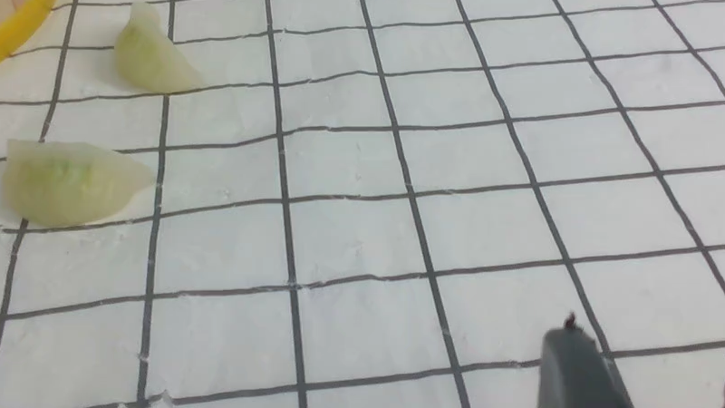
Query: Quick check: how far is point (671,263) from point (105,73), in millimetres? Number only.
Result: 251
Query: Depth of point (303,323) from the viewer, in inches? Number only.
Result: 10.6
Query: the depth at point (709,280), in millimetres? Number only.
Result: 281
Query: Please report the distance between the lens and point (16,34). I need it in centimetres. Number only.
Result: 38.3
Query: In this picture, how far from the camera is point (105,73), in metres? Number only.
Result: 0.370
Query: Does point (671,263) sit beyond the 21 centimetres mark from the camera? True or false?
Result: True.
